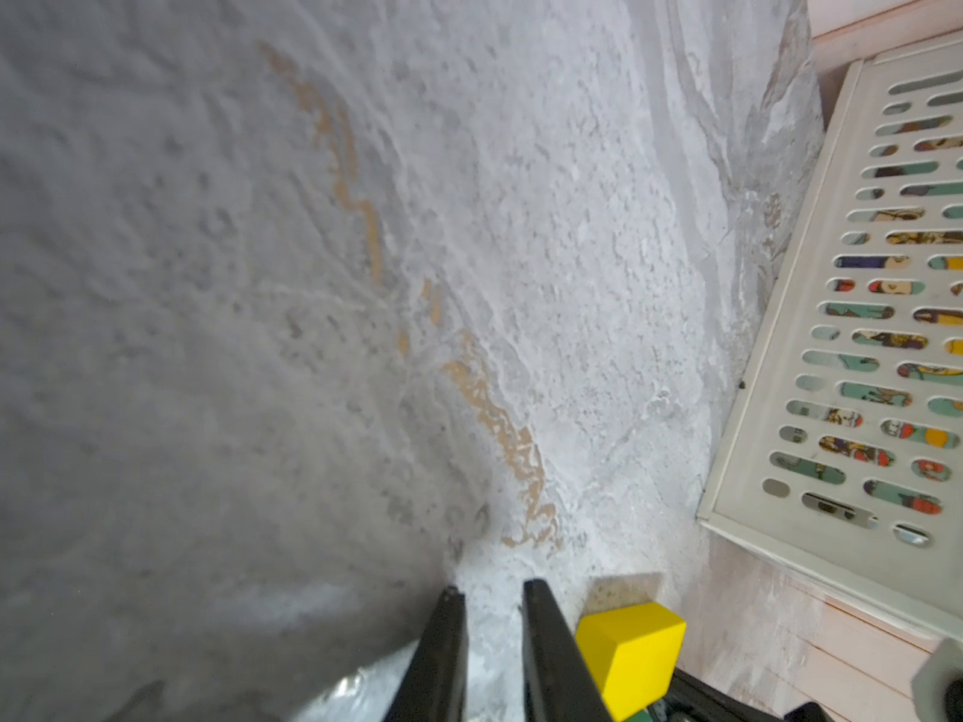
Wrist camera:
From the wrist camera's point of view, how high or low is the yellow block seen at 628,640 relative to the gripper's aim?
Down by 4.7cm.

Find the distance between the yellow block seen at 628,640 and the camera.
Approx. 13.4cm.

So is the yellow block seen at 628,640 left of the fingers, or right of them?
Right.

